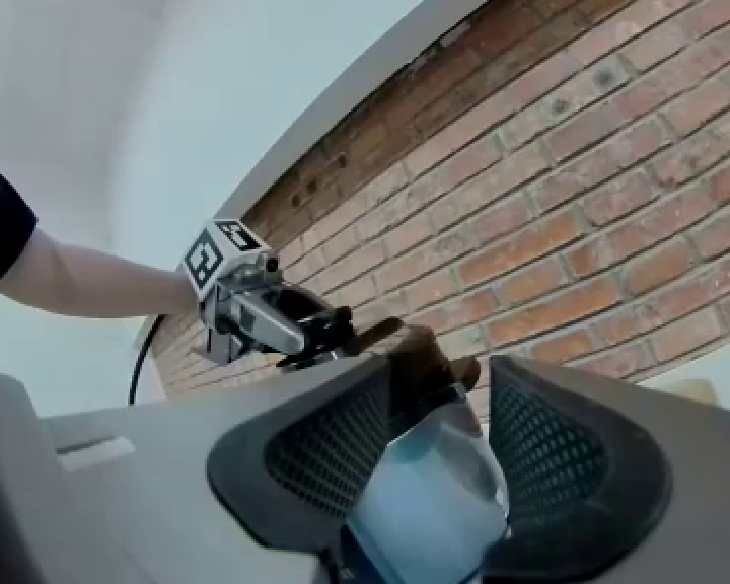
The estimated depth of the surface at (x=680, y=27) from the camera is 186 millimeters.
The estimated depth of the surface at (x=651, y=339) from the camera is 345 millimeters.
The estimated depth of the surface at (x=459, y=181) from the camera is 496 millimeters.
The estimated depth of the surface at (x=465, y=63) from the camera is 432 millimeters.
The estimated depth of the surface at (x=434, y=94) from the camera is 486 millimeters.
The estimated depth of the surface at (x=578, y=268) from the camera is 397 millimeters.
